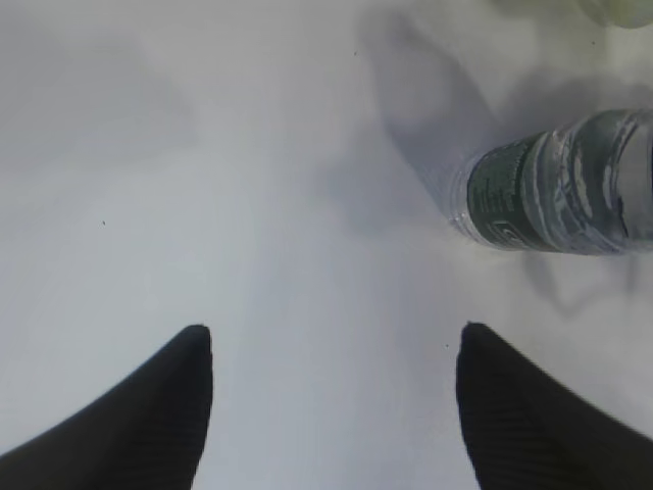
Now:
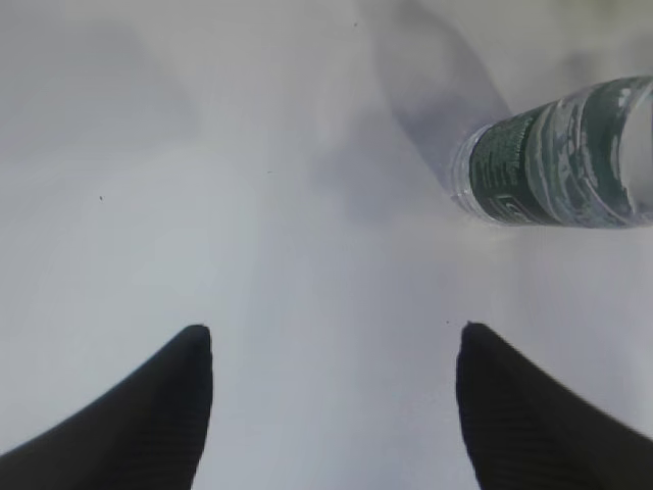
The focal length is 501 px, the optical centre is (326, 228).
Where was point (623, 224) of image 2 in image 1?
[618, 251]
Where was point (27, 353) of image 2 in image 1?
[26, 375]
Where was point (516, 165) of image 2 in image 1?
[512, 192]
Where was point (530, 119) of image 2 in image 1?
[525, 147]
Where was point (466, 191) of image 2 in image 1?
[464, 215]
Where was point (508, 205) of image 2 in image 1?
[505, 231]
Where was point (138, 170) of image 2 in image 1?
[140, 194]
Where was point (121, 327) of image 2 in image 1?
[121, 349]
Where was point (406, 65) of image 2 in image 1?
[404, 92]
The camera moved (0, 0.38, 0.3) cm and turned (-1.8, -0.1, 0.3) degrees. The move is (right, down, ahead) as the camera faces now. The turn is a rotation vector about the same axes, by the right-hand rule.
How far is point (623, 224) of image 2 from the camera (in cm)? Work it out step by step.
In image 1: (618, 251)
Lens distortion: small
Without the rotation = (618, 251) rotated by (1.8, 0.1, -0.3) degrees = (619, 234)
Parallax in y = 234 - 224 = 10 px
Pixels from centre = 234 - 228 = 6 px
Depth = (focal length * move down - pixels from centre * move ahead) / parallax = (501 * 0.38 - 6 * 0.3) / 10 = (190.38 - 1.8) / 10 = 188.58 / 10 = 18.9 cm
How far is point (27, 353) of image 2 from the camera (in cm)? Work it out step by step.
In image 1: (26, 375)
Lens distortion: small
Without the rotation = (26, 375) rotated by (1.8, 0.1, -0.3) degrees = (31, 359)
Parallax in y = 359 - 353 = 6 px, too small to triangulate
Estimated depth: about 25.5 cm
